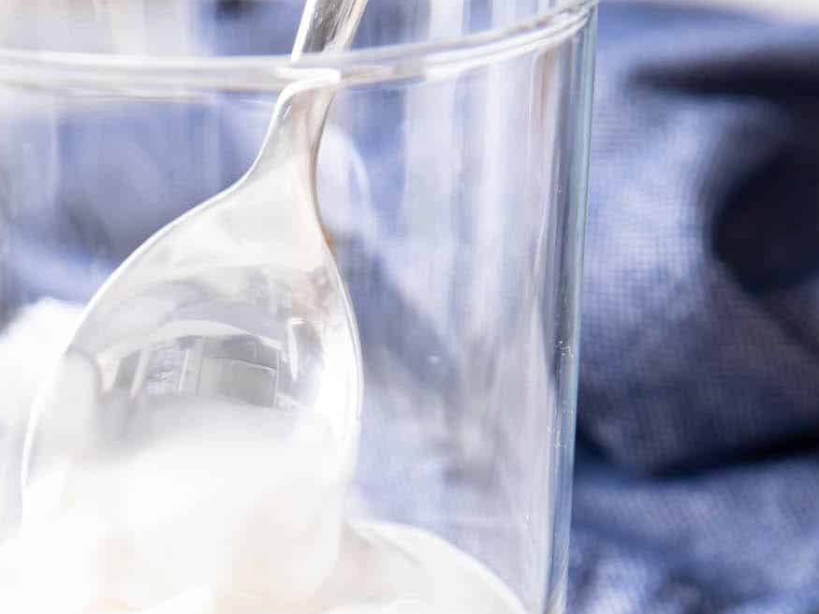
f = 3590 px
Prompt: Judging from the image, how far is the spoon bowl at 220,315 from the glass rim at 193,65?
Response: Taking depth into account, the spoon bowl at 220,315 and the glass rim at 193,65 are 2.0 in apart.

Prompt: Judging from the image, how far is the spot at pixel 272,341 from the spot at pixel 203,270?
Response: Taking depth into account, the spot at pixel 272,341 and the spot at pixel 203,270 are 0.4 in apart.

Prompt: Judging from the image, how far is the spot at pixel 320,509 from the spot at pixel 241,343?
Response: Taking depth into account, the spot at pixel 320,509 and the spot at pixel 241,343 are 0.7 in apart.

Prompt: Distance of the spoon bowl at 220,315 from the lens?
Response: By my estimate, the spoon bowl at 220,315 is 14.0 in from the camera.

Prompt: distance from camera to the glass rim at 193,65?
Response: Seen from the camera, the glass rim at 193,65 lies at a depth of 12.2 in.

Prompt: What's the distance to the spot at pixel 241,343 from the camera position?
Response: The picture puts the spot at pixel 241,343 at a depth of 14.0 in.

Prompt: Is the spot at pixel 320,509 more than 30 in from where the picture was taken?
Response: nope

Prompt: From this vantage point, how far off is the spot at pixel 203,270?
Response: From the lens, the spot at pixel 203,270 is about 14.1 in away.

